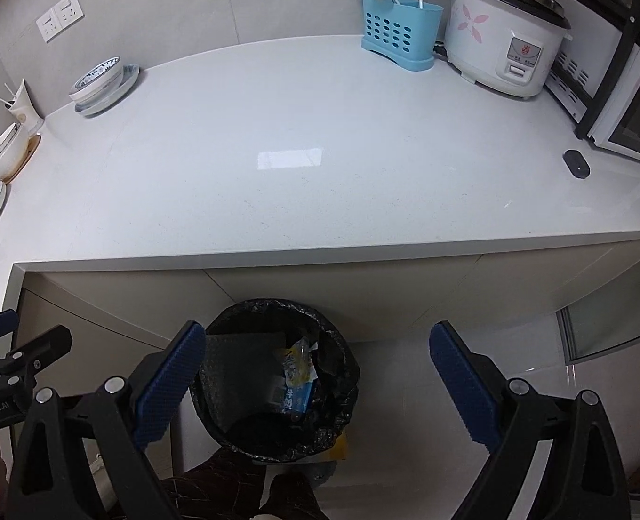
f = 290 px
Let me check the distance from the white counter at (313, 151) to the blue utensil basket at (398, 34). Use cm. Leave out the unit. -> 31
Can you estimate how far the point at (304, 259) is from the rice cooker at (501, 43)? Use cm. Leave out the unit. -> 47
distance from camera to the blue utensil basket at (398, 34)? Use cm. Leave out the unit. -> 39
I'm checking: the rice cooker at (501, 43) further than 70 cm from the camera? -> No.
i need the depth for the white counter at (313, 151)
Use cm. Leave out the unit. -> 35
